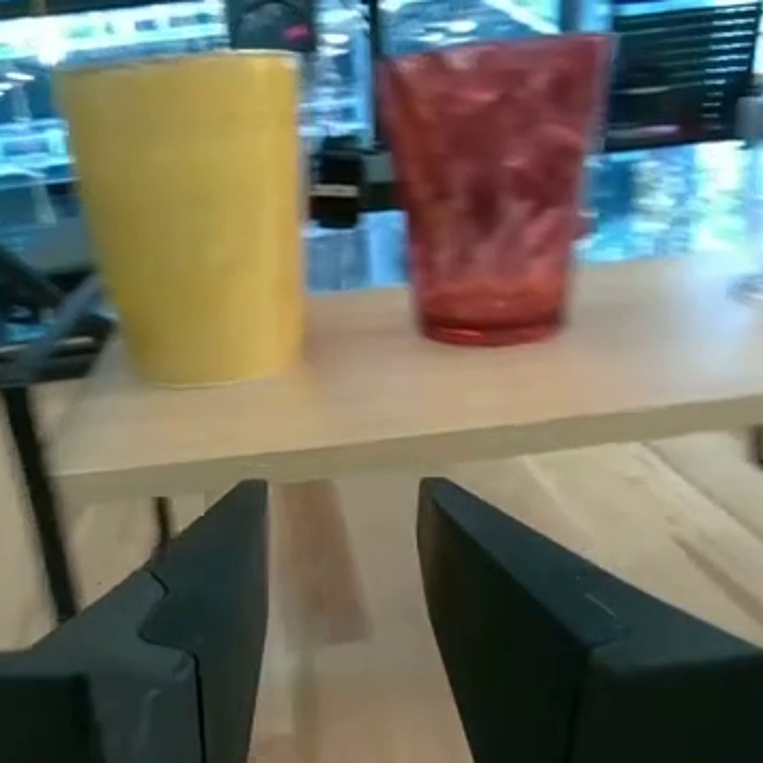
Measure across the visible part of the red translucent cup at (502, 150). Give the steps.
Real size ≈ 11.4 cm
Edge pixels: (491, 44), (522, 341)
Size in the image = √((522 - 491)² + (341 - 44)²) = 299 px
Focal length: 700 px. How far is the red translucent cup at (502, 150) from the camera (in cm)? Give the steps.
Depth = focal length · real size / size in the image = 700 · 11.4 / 299 = 26.7 cm
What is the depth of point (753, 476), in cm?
45.1
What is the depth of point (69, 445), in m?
0.24
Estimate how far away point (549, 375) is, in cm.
25.4
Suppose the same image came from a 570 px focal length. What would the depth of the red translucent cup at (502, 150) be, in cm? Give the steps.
Depth = focal length · real size / size in the image = 570 · 11.4 / 299 = 21.7 cm
